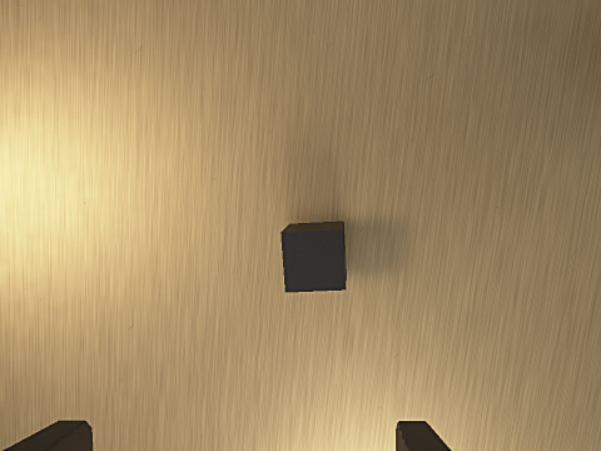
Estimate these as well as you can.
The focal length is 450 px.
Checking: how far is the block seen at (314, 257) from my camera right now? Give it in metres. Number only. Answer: 0.250
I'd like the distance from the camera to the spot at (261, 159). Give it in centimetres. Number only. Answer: 28.0
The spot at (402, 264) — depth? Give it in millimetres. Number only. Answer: 280
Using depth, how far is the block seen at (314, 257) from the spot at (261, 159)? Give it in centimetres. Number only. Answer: 7.3
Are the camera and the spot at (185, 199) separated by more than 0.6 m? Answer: no
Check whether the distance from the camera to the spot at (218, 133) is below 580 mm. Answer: yes
